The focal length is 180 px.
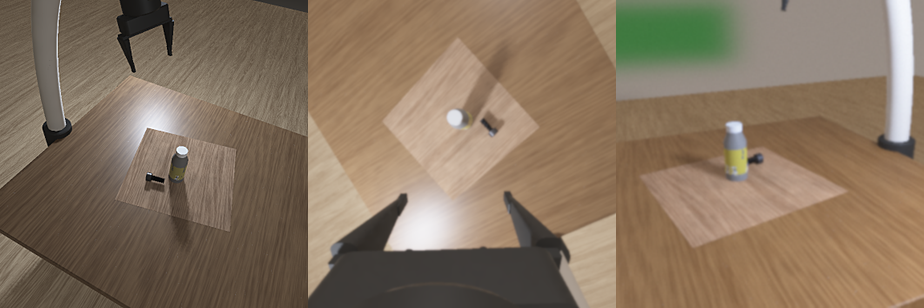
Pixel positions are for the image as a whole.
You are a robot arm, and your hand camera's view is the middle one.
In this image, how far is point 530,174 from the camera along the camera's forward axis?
455 mm

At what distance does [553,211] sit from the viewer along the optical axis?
17.85 inches

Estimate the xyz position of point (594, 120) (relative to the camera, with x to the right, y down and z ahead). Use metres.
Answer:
(0.315, -0.078, 0.408)

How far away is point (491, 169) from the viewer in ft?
1.562

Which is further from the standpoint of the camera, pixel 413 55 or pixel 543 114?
pixel 413 55

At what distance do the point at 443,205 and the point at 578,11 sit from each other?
578 mm

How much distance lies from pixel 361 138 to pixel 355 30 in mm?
297

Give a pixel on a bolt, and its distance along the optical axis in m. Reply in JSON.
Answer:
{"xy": [489, 128], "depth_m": 0.448}

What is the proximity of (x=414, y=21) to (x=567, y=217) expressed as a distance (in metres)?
0.644

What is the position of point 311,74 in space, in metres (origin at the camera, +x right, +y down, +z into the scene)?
(-0.444, -0.236, 0.562)

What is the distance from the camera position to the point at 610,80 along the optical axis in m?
0.392

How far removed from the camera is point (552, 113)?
427 millimetres

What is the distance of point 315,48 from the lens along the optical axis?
21.59 inches

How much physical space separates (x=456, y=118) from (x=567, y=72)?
288 mm

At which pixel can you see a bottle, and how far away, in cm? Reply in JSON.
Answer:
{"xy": [460, 118], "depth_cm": 36.4}

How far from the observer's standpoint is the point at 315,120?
22.80 inches

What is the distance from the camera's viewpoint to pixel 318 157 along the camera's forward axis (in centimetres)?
145.4
